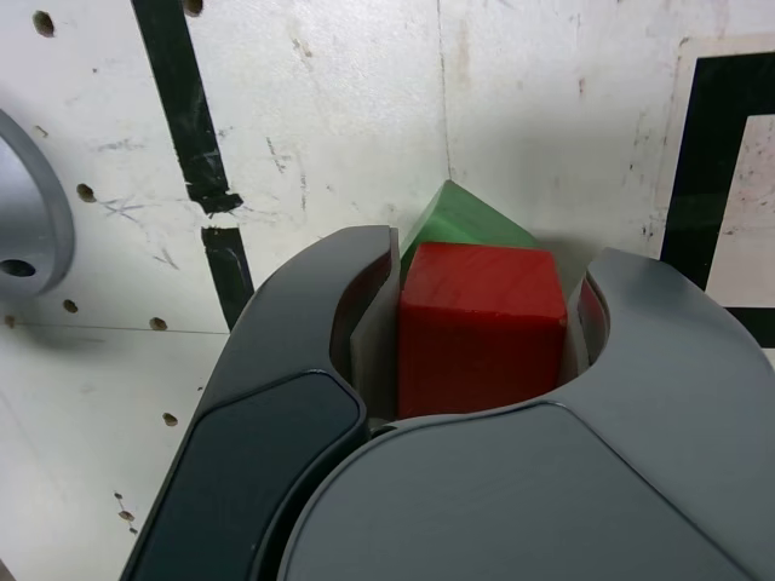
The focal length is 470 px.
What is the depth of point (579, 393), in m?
0.067
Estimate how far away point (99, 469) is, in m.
0.301
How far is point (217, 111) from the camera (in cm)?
17.9
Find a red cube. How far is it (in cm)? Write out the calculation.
Position in the image: (482, 317)
Edge pixels: (399, 330), (564, 330)
Span in pixels = 564 − 399 = 165 px
Real span ≈ 3.8 cm
Depth = focal length × real span / span in pixels = 470 × 3.8 / 165 = 10.8 cm
